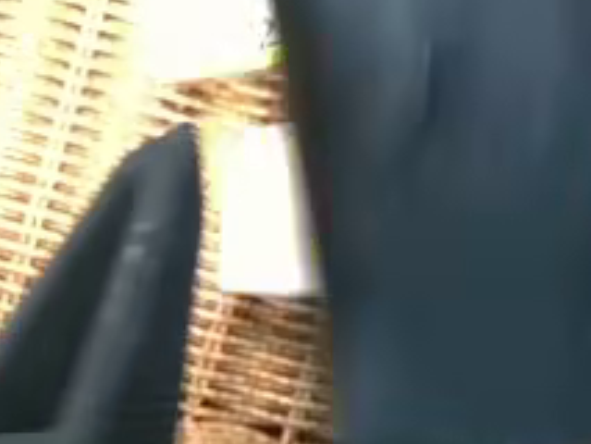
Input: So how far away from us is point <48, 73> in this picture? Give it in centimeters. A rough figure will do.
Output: Roughly 24 centimeters.
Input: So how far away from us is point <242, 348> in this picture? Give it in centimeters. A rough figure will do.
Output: Roughly 25 centimeters.
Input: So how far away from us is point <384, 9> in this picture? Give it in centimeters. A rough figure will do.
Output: Roughly 18 centimeters.
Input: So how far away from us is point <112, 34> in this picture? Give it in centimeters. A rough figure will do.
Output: Roughly 25 centimeters.
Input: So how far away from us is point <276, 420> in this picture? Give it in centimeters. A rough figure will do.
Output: Roughly 25 centimeters.
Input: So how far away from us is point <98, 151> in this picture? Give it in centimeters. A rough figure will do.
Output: Roughly 24 centimeters.
